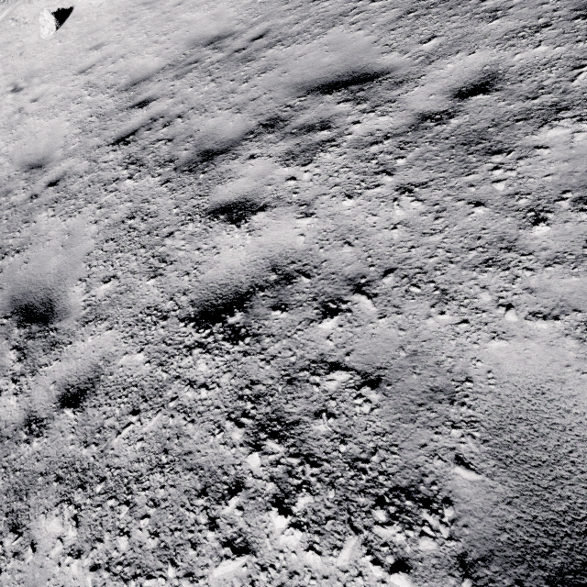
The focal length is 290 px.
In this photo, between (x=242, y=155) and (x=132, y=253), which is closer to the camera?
(x=132, y=253)

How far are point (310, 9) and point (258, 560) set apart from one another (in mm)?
6770

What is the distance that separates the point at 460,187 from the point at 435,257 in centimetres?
61

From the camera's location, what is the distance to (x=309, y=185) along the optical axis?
260 centimetres

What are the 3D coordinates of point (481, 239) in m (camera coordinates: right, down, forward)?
(1.14, -0.32, 1.78)

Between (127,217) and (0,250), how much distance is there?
2.33 metres

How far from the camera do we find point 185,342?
7.25ft

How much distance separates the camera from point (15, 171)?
5.63m

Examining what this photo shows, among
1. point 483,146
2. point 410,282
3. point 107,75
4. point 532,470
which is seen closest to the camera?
point 532,470

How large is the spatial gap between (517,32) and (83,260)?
190 inches

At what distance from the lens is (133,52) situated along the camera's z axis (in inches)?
257

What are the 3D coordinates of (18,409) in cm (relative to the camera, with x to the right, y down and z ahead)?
(-231, 98, 247)

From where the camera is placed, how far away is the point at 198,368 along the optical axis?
2055 millimetres

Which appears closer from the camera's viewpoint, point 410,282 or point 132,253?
point 410,282

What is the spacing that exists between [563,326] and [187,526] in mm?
2135

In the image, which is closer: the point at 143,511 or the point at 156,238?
the point at 143,511

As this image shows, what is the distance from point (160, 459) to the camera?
5.91 ft

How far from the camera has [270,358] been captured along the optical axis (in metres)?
1.89

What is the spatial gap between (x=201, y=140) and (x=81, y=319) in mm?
2510

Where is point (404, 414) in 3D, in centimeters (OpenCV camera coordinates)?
(55, 59, 145)

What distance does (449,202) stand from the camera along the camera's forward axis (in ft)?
6.57

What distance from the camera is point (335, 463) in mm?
1445

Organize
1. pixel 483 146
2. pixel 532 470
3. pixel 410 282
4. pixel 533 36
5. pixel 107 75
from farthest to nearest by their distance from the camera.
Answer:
1. pixel 107 75
2. pixel 533 36
3. pixel 483 146
4. pixel 410 282
5. pixel 532 470
